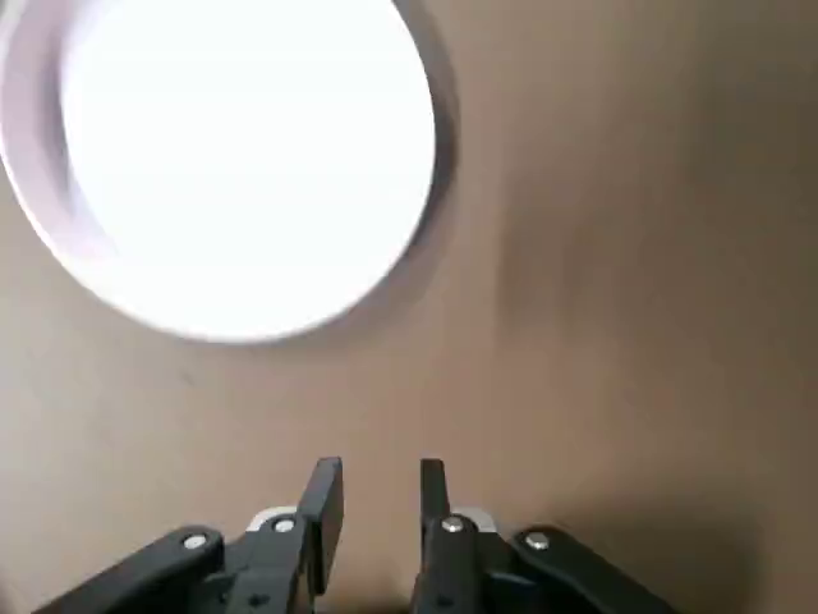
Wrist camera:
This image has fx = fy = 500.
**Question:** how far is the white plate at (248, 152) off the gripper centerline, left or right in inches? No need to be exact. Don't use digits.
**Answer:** Left three inches.

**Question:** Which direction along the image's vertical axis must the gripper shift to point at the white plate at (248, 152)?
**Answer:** Up.

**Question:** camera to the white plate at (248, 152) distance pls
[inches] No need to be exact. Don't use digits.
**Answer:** Nine inches.

